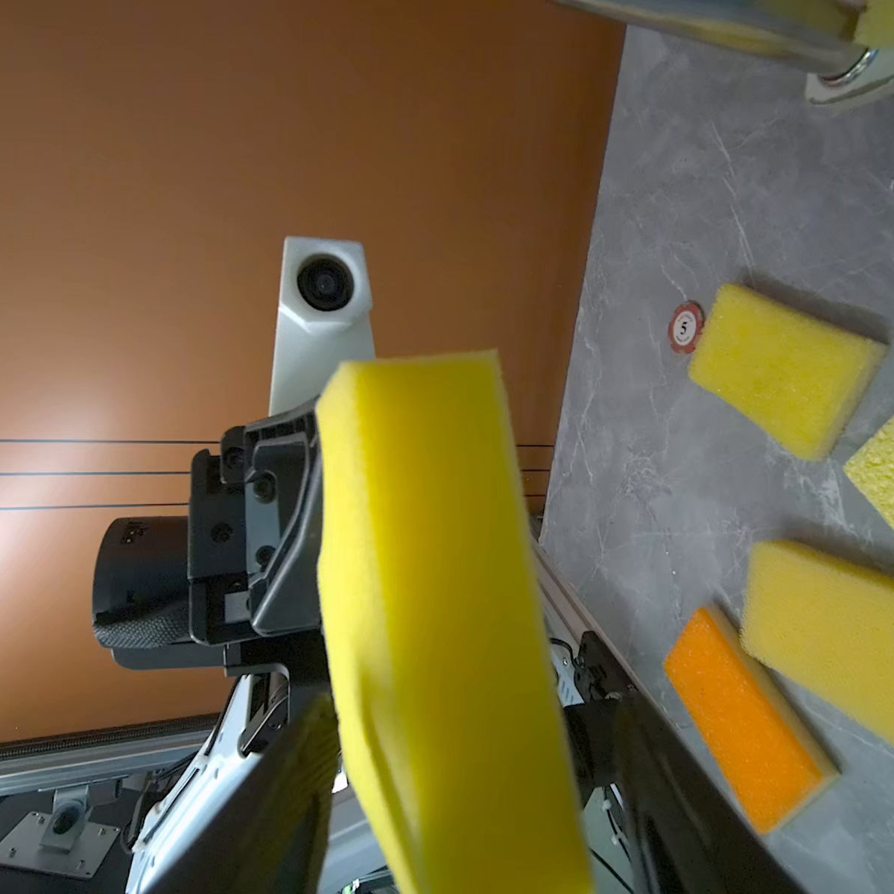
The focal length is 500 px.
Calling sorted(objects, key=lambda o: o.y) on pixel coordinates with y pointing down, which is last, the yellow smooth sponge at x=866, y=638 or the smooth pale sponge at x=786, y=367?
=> The yellow smooth sponge
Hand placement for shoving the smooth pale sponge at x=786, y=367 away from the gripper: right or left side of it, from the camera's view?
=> Left
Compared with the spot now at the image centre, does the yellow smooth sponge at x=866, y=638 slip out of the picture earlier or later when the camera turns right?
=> Later
